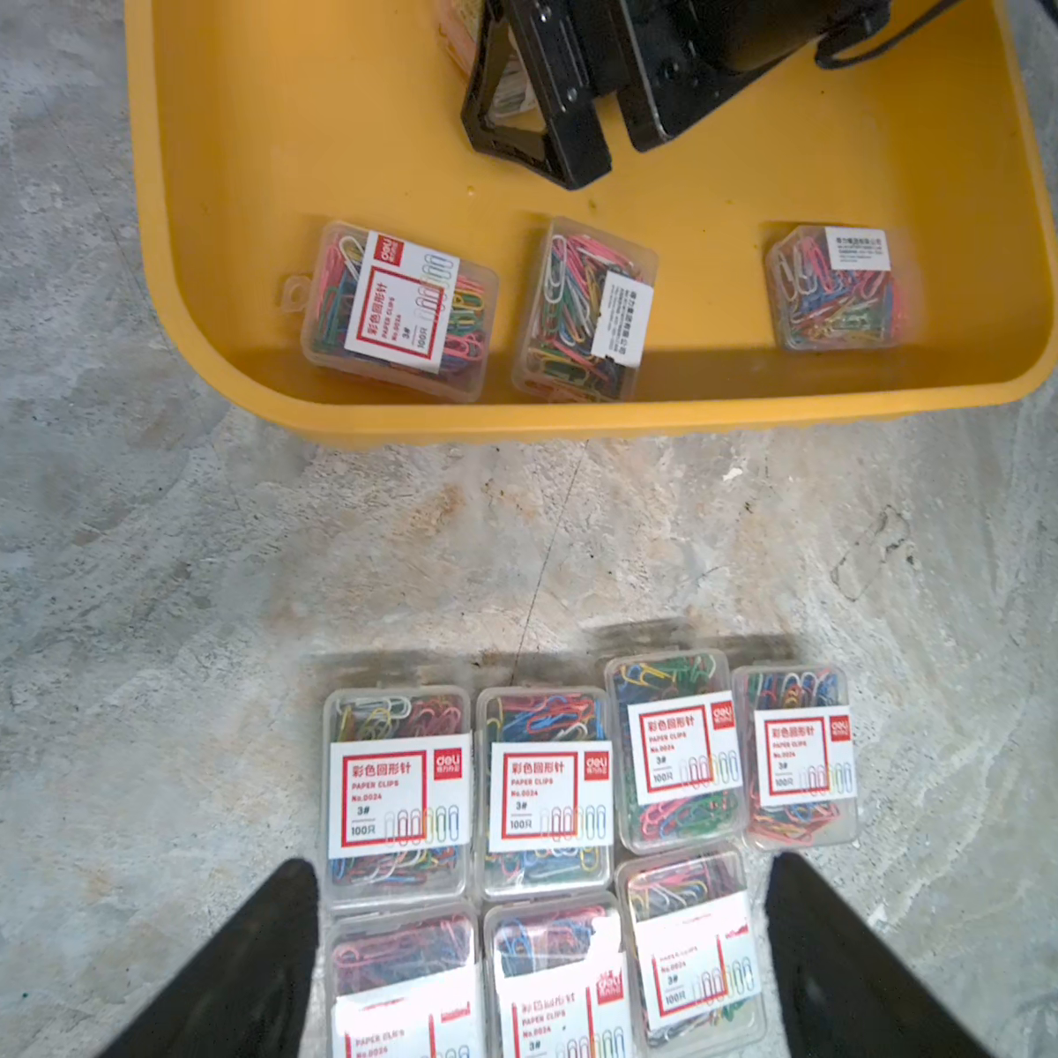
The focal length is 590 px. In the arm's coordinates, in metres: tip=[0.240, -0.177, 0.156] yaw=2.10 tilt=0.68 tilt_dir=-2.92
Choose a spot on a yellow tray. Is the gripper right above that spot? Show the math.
Yellow tray: pixel (290, 104)
Going straight down, the gripper lands at: (460, 754)
Gap right in the picture ≈ -0.075 m
Gap up in the picture ≈ 0.251 m
Picture right, in the arm's axes = (cos(yaw), sin(yaw)) = (cos(2.10), sin(2.10)) = (-0.505, 0.863)
Picture up, in the arm's axes = (-sin(yaw), cos(yaw)) = (-0.863, -0.505)
Move = gap right × picture right + gap up × picture up = -0.075 × (-0.505, 0.863) + 0.251 × (-0.863, -0.505) = (-0.179, -0.191) m
Goal = tip + move = (0.240, -0.177) + (-0.179, -0.191) = (0.061, -0.368) m
Length of the move = √((-0.179)² + (-0.191)²) = 0.262 m
Lined up (within 0.02 m)? 0.262 ≥ 0.02, so no
